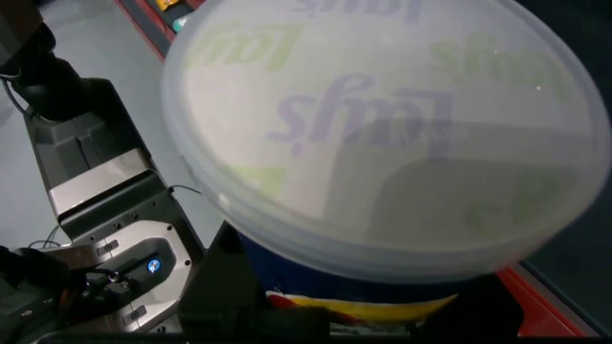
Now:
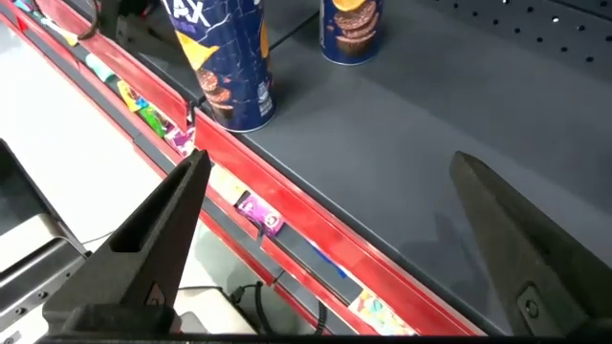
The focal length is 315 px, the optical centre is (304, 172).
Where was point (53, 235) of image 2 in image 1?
[146, 167]
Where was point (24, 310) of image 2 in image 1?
[118, 226]
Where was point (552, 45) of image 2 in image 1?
out of view
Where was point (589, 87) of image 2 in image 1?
out of view
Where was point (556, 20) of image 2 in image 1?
out of view
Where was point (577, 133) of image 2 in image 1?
out of view
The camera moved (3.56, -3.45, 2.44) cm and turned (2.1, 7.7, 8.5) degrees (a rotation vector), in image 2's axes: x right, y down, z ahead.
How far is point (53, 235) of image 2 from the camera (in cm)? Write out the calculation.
Match in image 1: (146, 167)
Lens distortion: small
Corrected for the turn = (146, 167) rotated by (-2.1, -7.7, -8.5) degrees = (91, 207)
Parallax in x = 91 − 53 = 38 px
Pixels from centre = 91 − 304 = -213 px
Depth = (focal length × move right − pixels from centre × move ahead) ÷ parallax = (315 × 3.56 − (-213) × 2.44) ÷ 38 = (1121.4 − (-519.72)) ÷ 38 = 1641.12 ÷ 38 = 43.2 cm
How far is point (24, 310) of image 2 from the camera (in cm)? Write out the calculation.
Match in image 1: (118, 226)
Lens distortion: small
Corrected for the turn = (118, 226) rotated by (-2.1, -7.7, -8.5) degrees = (66, 277)
Parallax in x = 66 − 24 = 42 px
Pixels from centre = 66 − 304 = -238 px
Depth = (focal length × move right − pixels from centre × move ahead) ÷ parallax = (315 × 3.56 − (-238) × 2.44) ÷ 42 = (1121.4 − (-580.72)) ÷ 42 = 1702.12 ÷ 42 = 40.5 cm
